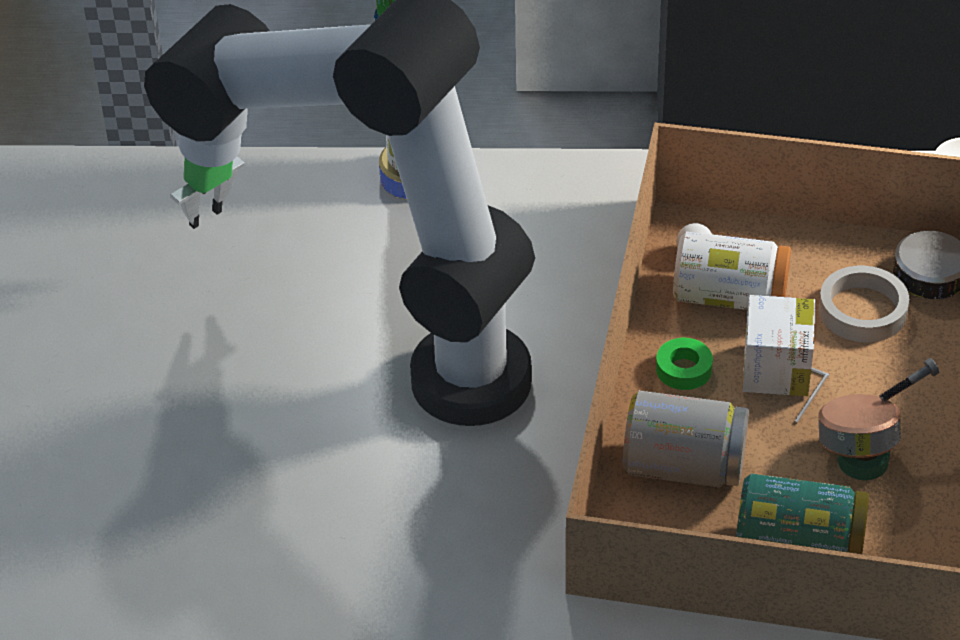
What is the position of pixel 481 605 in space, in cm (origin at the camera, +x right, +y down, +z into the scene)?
(0.2, 28.7, 231.3)

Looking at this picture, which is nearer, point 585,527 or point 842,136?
point 585,527

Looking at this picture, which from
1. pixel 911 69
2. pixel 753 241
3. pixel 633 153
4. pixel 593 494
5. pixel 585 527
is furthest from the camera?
pixel 911 69

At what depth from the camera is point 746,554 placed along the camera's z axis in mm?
2221

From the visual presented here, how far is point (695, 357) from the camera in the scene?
2532mm

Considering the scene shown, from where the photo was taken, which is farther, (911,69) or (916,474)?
(911,69)

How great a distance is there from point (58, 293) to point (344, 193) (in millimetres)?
362

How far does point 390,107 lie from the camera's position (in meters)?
2.218

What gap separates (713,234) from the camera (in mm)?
2684

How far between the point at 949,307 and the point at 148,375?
2.957ft

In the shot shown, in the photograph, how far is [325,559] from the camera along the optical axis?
7.740 ft

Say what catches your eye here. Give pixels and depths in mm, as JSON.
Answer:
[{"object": "can", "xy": [929, 264], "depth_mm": 2590}]

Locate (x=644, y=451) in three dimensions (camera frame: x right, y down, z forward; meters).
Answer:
(0.169, 0.135, 2.365)

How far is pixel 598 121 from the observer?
4.245m

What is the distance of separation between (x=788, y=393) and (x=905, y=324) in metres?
0.179

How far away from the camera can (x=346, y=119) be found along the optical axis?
13.992 ft

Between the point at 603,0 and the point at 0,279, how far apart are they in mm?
1760

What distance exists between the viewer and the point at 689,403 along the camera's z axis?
2378 millimetres
